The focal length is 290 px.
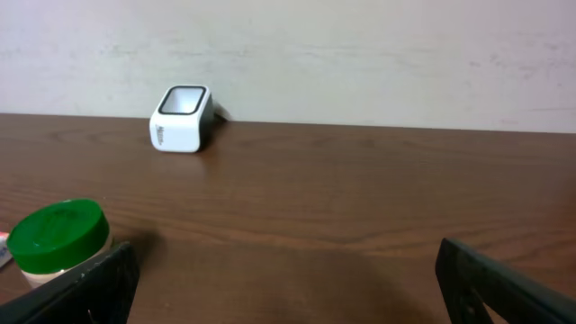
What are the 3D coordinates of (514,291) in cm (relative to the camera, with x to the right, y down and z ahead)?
(5.3, 3.0, 6.6)

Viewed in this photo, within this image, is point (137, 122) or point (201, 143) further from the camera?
point (137, 122)

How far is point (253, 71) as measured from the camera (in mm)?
559

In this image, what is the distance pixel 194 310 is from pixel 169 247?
0.09 meters

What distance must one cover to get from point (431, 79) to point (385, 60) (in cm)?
9.1

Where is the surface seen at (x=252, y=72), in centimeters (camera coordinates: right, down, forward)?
(-6.3, -17.0, 56.0)

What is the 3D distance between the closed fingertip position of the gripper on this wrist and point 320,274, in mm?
208

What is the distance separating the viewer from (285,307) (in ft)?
0.84

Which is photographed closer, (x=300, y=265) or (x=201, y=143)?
(x=300, y=265)

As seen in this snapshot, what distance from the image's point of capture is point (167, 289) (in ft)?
0.90

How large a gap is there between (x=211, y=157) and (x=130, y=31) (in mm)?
305

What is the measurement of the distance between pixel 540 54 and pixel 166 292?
64.7 cm

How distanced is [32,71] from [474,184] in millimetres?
867

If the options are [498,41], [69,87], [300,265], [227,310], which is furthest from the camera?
[69,87]

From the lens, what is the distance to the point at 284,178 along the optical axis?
42.9 centimetres

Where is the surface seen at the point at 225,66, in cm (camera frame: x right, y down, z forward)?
(-11.5, -18.2, 56.1)

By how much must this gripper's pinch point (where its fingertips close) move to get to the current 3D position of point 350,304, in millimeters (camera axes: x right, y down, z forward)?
(58, 92, 162)

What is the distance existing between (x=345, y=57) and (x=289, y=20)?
0.385 ft

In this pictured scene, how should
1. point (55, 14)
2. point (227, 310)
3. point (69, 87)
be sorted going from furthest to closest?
1. point (69, 87)
2. point (55, 14)
3. point (227, 310)

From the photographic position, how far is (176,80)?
23.15 inches

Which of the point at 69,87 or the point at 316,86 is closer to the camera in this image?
the point at 316,86

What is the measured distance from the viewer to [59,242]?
21.7 cm

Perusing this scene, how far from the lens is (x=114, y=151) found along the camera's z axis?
0.51 m

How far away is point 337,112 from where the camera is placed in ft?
1.89

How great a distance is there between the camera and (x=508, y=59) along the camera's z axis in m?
0.49

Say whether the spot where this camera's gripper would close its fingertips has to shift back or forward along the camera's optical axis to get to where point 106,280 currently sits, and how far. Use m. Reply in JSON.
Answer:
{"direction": "back", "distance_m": 0.019}

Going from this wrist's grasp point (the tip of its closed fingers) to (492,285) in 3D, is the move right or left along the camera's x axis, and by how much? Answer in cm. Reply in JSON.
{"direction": "right", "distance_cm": 5.2}
